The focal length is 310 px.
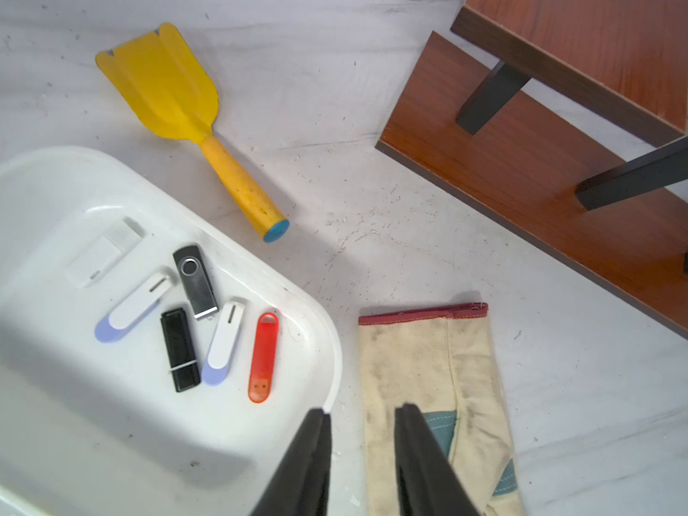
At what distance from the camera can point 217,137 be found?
291 mm

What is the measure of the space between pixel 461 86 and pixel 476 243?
162mm

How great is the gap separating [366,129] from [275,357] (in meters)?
0.22

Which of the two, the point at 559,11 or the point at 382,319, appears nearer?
the point at 559,11

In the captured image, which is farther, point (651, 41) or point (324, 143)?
point (324, 143)

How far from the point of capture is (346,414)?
0.27 m

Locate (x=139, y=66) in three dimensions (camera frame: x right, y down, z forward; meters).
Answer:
(-0.174, -0.153, 0.272)

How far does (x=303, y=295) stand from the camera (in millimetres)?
220

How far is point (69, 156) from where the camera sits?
0.21m

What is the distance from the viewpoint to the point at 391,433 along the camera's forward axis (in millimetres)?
263

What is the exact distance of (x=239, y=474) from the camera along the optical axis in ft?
0.81

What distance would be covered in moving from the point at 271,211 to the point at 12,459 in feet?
0.66

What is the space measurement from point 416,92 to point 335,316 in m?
0.23

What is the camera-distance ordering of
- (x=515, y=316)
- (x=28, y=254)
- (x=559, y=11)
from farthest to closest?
(x=515, y=316) > (x=28, y=254) > (x=559, y=11)

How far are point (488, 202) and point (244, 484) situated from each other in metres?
0.32

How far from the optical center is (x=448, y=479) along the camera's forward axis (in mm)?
66

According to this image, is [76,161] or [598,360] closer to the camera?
[76,161]

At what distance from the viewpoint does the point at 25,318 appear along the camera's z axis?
0.24 meters

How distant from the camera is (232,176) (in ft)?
0.86

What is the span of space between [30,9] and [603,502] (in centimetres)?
67.4

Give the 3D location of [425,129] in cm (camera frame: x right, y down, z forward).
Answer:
(8.4, -12.3, 31.2)

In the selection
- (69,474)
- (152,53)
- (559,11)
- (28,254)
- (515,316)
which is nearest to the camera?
(559,11)

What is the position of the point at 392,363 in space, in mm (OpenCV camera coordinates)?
(44, 85, 273)
